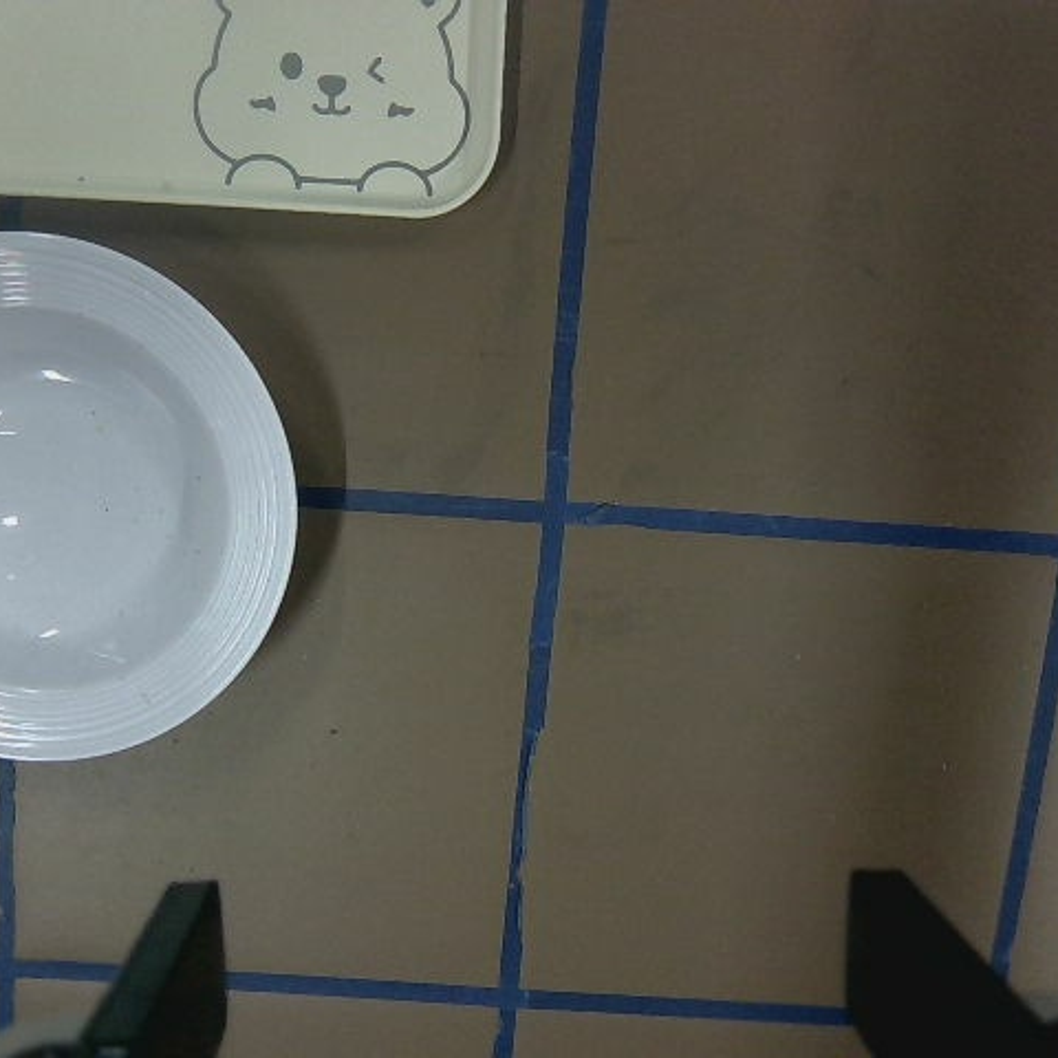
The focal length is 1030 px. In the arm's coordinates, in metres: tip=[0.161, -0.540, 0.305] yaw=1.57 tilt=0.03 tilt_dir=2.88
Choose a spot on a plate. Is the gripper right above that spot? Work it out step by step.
Plate: at (29, 483)
Spot straight below the gripper: (476, 598)
Gap right in the image ≈ -0.197 m
Gap up in the image ≈ 0.057 m
Image right, in the arm's axes = (cos(yaw), sin(yaw)) = (cos(1.57), sin(1.57)) = (0.001, 1.000)
Image up, in the arm's axes = (-sin(yaw), cos(yaw)) = (-1.000, 0.001)
Move = gap right × image right + gap up × image up = -0.197 × (0.001, 1.000) + 0.057 × (-1.000, 0.001) = (-0.057, -0.197) m
Target = tip + move = (0.161, -0.540) + (-0.057, -0.197) = (0.104, -0.737) m
Distance to move = √((-0.057)² + (-0.197)²) = 0.205 m
Lined up (within 0.02 m)? 0.205 ≥ 0.02, so no
